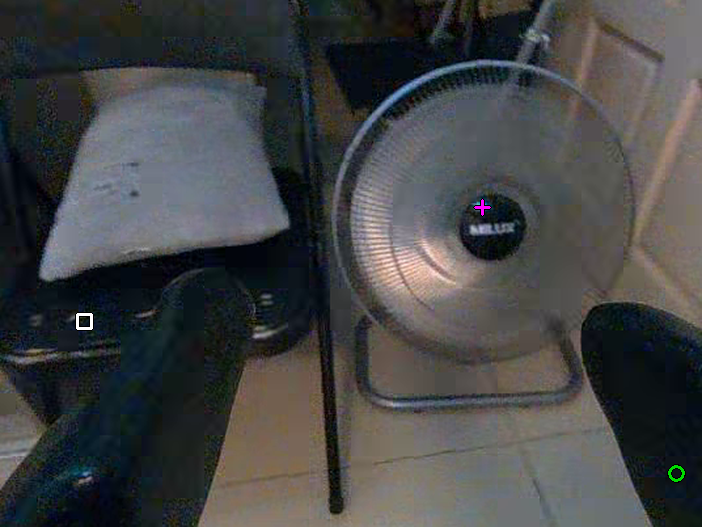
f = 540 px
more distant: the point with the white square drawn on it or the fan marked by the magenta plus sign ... The fan marked by the magenta plus sign
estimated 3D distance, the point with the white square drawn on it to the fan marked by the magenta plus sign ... 50.7 cm
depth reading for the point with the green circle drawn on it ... 7.5 cm
